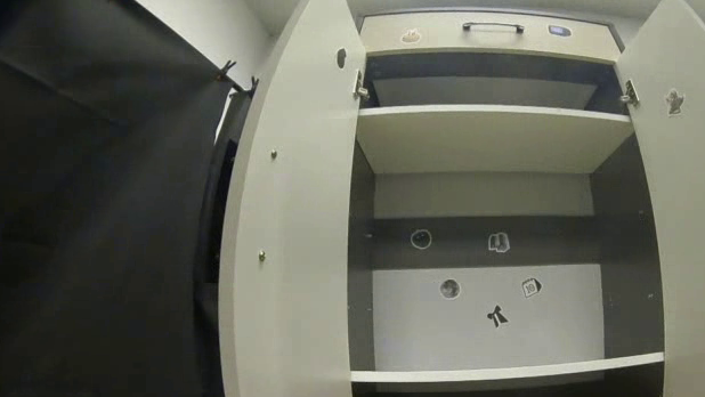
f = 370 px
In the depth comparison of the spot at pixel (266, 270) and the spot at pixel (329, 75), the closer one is the spot at pixel (266, 270).
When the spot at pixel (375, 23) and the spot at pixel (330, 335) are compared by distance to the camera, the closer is the spot at pixel (330, 335).
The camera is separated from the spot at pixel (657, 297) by 35.2 centimeters.
